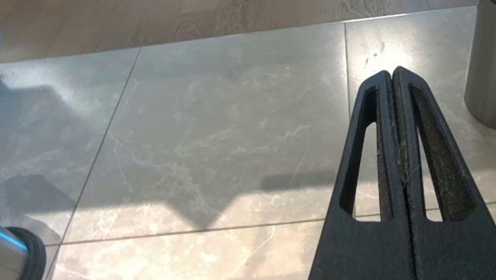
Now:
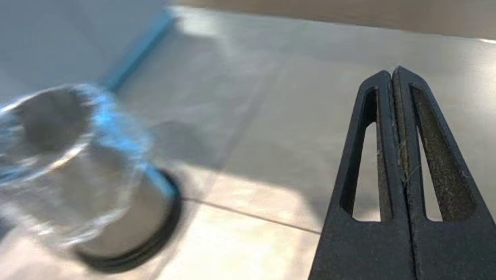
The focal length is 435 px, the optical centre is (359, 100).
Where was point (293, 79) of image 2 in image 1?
[139, 103]
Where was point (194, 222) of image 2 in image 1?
[58, 264]
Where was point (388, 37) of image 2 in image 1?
[226, 43]
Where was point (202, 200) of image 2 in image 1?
[62, 241]
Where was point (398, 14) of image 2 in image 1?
[232, 20]
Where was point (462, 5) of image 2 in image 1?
[288, 0]
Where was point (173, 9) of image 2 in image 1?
out of view
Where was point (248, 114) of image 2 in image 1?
[97, 147]
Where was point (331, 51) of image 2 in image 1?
[173, 68]
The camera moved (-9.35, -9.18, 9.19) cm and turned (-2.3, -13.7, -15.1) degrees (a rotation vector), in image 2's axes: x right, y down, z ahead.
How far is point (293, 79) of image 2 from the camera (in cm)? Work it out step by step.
Same point in image 1: (139, 103)
Lens distortion: small
Corrected for the turn = (139, 103) rotated by (2.3, 13.7, 15.1) degrees = (264, 46)
Disparity in y = 46 - 79 = -33 px
Pixels from centre = 46 - 100 = -54 px
Depth = (focal length * move down - pixels from centre * move ahead) / disparity = (435 * (-9.18) - (-54) * 9.19) / (-33) = (-3993.3 - (-496.26)) / (-33) = -3497.04 / (-33) = 106.0 cm
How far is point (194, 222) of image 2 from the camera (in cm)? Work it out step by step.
Same point in image 1: (58, 264)
Lens distortion: too large to triangulate
Estimated depth ≈ 84.0 cm
